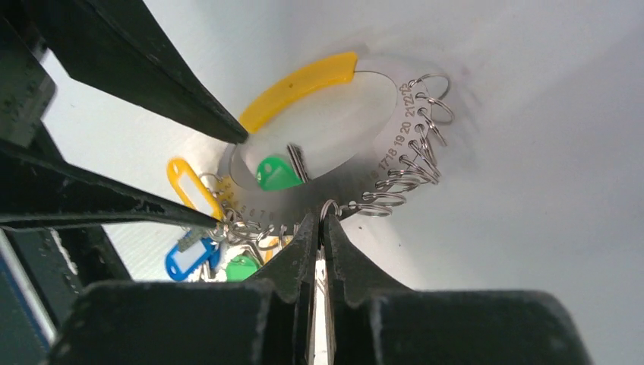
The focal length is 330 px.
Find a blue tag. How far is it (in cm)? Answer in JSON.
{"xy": [184, 261], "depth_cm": 21.6}
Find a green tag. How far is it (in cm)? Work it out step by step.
Position in the image: (276, 175)
Opposite edges: (257, 178), (292, 168)
Span in pixels = √((292 − 257)² + (178 − 168)²) = 36 px
True span ≈ 2.3 cm
Depth = focal length × true span ÷ span in pixels = 330 × 2.3 ÷ 36 = 21.1 cm
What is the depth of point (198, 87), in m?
0.125
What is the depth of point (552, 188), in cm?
16.4
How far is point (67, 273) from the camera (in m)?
0.248
